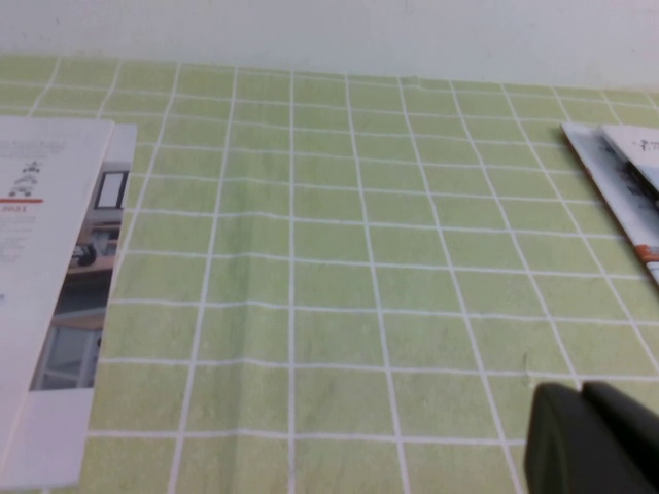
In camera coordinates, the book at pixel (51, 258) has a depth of 34.4cm.
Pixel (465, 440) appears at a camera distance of 29.0cm.
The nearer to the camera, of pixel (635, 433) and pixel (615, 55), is pixel (635, 433).
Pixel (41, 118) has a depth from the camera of 45.2cm.
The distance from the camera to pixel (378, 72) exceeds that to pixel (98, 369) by 27.6cm.
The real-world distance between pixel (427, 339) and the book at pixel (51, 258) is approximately 20.9cm.
